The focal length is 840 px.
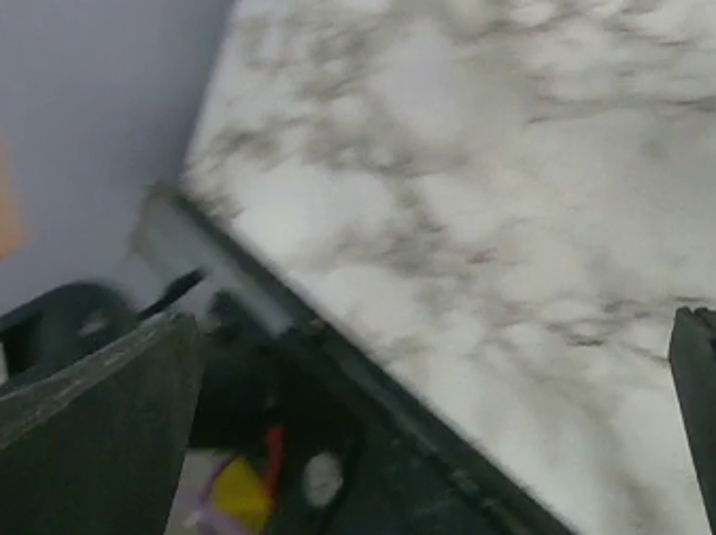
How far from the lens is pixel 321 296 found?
0.496m

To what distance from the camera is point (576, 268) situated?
0.336m

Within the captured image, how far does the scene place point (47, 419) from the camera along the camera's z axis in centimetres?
10.4

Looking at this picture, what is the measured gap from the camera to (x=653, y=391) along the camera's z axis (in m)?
0.298

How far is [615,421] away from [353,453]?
0.556ft

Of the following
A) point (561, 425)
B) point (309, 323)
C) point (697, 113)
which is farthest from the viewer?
point (309, 323)

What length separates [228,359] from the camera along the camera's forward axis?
50.0 cm

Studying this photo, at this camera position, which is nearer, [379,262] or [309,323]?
[379,262]

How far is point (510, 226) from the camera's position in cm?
37.2

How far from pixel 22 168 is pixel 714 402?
0.656 metres

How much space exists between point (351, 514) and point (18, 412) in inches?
13.91

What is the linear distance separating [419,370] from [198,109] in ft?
1.342

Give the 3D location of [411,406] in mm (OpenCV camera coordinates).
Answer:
(27, 68, 414)

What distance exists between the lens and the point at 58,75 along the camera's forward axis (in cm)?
67.5

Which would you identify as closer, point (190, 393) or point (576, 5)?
point (190, 393)

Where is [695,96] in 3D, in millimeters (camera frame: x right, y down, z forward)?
(127, -64, 297)

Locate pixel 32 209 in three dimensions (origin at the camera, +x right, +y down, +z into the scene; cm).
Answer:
(-25.9, -4.8, 70.8)

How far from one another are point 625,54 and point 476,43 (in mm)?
98

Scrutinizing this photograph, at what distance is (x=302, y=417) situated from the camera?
48.5cm

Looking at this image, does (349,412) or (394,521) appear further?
(349,412)

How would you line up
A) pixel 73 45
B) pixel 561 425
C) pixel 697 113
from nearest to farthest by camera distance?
pixel 697 113 < pixel 561 425 < pixel 73 45

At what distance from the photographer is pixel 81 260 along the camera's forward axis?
0.745 metres

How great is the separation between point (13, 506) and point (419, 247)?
336 millimetres
